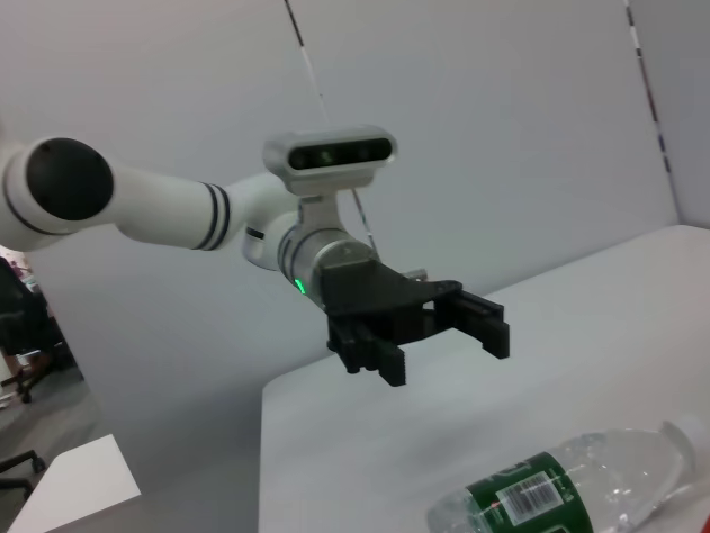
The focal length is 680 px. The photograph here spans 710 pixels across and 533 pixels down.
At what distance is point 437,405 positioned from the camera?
0.657 metres

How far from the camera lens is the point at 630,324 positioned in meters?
0.680

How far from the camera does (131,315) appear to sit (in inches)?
34.44

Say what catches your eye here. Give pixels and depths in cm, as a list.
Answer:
- table (367, 448): 62.2 cm

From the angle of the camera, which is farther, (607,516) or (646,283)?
(646,283)

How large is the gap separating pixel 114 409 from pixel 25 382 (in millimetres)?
2826

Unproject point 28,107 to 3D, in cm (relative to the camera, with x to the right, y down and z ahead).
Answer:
(-38.2, -18.7, 81.1)

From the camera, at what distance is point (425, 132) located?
2.919 ft

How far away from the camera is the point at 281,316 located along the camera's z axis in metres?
0.907

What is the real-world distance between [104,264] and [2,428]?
8.261ft

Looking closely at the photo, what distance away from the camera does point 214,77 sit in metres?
0.834

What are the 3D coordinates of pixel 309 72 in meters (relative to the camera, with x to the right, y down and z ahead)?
(-0.056, -0.242, 0.853)

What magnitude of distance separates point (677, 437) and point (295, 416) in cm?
42.7

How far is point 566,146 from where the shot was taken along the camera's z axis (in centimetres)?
90.9

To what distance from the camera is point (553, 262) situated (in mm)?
939

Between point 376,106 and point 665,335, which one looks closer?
point 665,335

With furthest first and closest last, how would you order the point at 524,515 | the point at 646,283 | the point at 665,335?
the point at 646,283 → the point at 665,335 → the point at 524,515

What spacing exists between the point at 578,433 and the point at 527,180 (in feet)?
1.517
